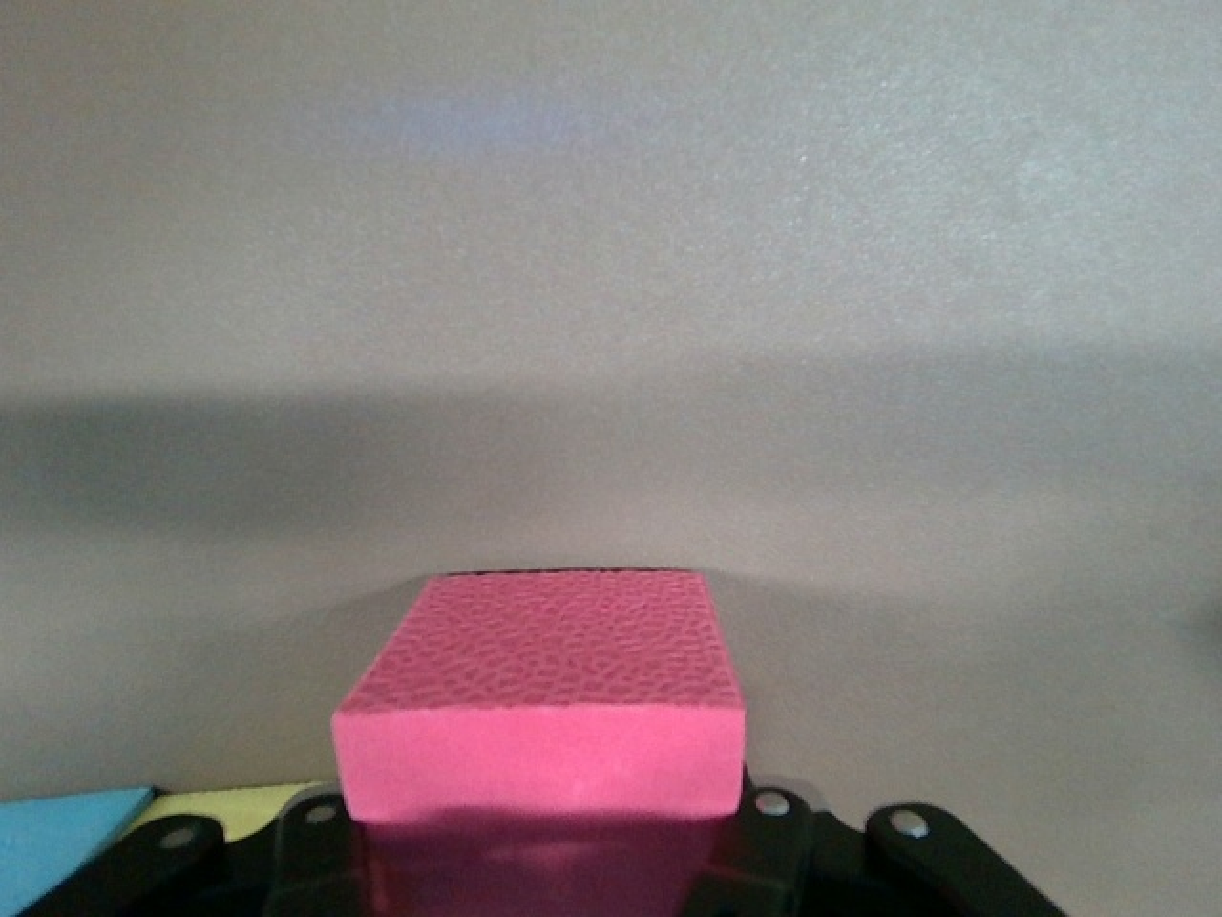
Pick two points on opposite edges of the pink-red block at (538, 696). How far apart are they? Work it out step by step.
Real size ≈ 5.8 cm
Opposite edges: (343, 703), (740, 690)
Size in the image = √((740 − 343)² + (703 − 690)²) = 397 px
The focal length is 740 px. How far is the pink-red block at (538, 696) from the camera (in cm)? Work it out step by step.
Depth = focal length × real size / size in the image = 740 × 5.8 / 397 = 10.8 cm
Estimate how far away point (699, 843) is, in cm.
10.9
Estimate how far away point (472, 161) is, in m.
0.150
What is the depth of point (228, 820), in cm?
16.8
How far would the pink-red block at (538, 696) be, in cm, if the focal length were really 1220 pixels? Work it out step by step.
Depth = focal length × real size / size in the image = 1220 × 5.8 / 397 = 17.8 cm
